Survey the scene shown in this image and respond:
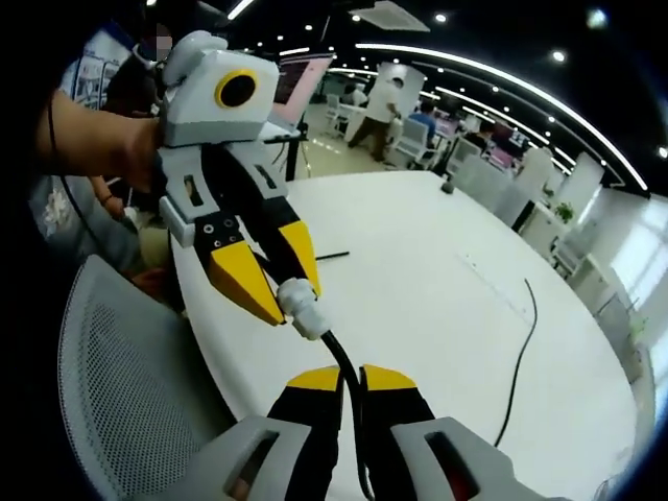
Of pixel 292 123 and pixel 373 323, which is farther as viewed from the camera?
pixel 292 123

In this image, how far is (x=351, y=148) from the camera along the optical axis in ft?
11.786

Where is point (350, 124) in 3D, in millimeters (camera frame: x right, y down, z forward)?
(125, -2453, 3511)

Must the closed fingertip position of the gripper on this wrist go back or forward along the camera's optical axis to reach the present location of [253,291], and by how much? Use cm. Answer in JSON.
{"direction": "back", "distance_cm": 2.4}

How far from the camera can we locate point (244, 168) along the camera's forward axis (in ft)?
0.446

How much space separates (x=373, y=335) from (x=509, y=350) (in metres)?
0.310

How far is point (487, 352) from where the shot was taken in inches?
12.70

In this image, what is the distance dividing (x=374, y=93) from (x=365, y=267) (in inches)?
133.93

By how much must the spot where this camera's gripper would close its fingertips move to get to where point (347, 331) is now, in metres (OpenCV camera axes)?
(0.001, 0.043, 0.183)

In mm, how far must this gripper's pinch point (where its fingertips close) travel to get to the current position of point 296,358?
164

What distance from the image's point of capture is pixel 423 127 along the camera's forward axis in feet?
7.371

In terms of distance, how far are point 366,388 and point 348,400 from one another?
19.2cm

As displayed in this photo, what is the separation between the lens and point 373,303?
0.358 meters

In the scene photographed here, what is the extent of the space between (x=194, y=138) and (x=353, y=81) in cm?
633.9

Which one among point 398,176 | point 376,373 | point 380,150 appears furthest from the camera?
point 380,150

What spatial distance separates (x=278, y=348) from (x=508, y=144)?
11.442ft

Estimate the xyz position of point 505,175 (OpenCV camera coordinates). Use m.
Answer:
(0.872, -0.446, 0.890)

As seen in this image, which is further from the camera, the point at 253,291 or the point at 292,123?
the point at 292,123

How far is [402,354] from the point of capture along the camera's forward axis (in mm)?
297

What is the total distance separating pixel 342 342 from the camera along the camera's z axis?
29.3 cm

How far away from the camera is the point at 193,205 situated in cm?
10.5

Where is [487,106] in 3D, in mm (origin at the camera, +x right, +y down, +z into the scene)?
(3771, -3963, 3793)

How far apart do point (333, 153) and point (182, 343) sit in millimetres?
3449

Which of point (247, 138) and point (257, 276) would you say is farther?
point (247, 138)

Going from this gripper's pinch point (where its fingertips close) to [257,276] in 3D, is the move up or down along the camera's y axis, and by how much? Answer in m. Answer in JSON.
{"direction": "up", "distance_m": 0.053}

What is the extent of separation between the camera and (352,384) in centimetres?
10.4

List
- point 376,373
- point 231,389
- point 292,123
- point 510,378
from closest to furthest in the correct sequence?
point 376,373, point 231,389, point 510,378, point 292,123
